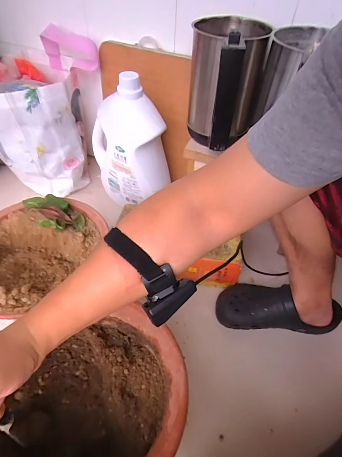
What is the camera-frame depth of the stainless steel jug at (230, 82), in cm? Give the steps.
Edge pixels: (243, 16), (211, 150)
Physical size parallel to the image plane ≈ 28.2 cm
Size in the image = √((243 - 211)² + (150 - 16)²) = 138 px
Focal length ≈ 280 px
Distance from the camera = focal length · physical size / size in the image = 280 · 28.2 / 138 = 57.2 cm
